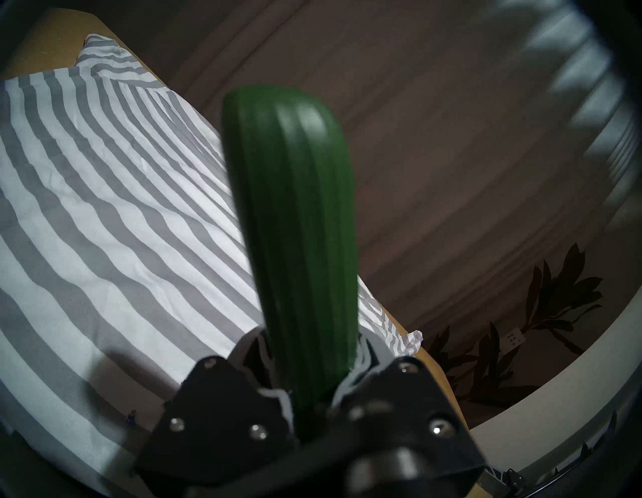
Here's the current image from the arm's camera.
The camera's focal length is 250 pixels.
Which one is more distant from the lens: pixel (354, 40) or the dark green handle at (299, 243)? pixel (354, 40)
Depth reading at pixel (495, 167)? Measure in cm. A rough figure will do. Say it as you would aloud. ninety-six centimetres
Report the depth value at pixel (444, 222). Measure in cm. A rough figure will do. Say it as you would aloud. one hundred seven centimetres
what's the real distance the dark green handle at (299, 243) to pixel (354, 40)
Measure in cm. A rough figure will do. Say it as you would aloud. one hundred seven centimetres
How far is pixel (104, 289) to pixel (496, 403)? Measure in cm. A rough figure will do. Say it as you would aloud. one hundred thirty-nine centimetres
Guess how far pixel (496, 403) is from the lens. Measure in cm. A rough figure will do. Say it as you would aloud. ninety-two centimetres
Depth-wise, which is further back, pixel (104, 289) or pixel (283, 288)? pixel (104, 289)
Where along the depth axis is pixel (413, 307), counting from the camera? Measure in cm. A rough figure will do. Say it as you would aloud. one hundred twenty-six centimetres
